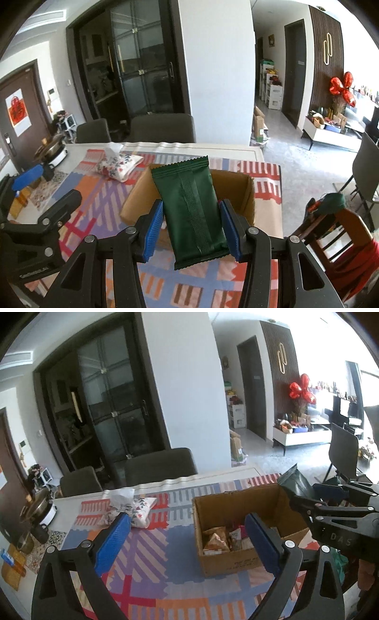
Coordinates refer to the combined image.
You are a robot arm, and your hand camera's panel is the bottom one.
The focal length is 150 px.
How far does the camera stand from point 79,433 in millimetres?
2394

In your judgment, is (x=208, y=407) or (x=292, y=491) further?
(x=208, y=407)

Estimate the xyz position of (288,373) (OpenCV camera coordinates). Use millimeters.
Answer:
(1642, -1622, 1504)

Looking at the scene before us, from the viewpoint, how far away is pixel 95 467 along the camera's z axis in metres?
2.207

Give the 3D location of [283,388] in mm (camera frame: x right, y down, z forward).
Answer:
(1546, -1365, 1687)

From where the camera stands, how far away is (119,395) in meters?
1.166

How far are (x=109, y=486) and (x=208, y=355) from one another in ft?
7.141

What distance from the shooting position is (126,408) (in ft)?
4.083

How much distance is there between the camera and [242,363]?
2.360 m

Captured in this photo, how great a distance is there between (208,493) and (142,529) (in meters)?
0.275

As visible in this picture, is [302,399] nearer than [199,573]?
No

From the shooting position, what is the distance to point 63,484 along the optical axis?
0.747 m

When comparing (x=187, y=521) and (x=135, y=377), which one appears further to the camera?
(x=135, y=377)

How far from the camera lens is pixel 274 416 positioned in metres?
1.975

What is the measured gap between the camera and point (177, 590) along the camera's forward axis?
26.6 centimetres

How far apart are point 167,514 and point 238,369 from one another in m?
3.587

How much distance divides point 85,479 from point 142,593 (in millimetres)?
779
